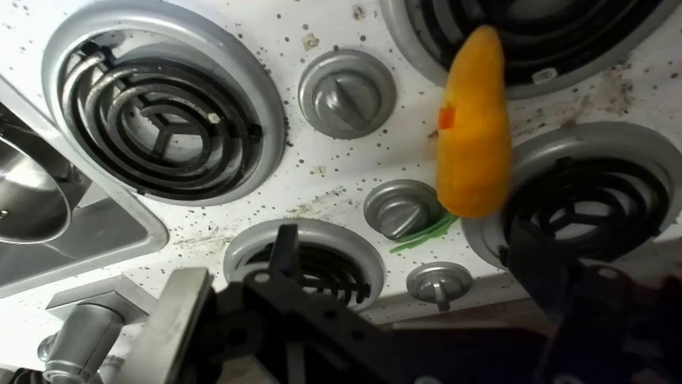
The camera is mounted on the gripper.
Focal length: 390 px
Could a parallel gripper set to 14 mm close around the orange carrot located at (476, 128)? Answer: No
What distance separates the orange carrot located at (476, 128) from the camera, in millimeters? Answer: It's roughly 182 mm from the lens.
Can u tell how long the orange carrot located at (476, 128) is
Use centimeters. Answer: About 9.8 cm.
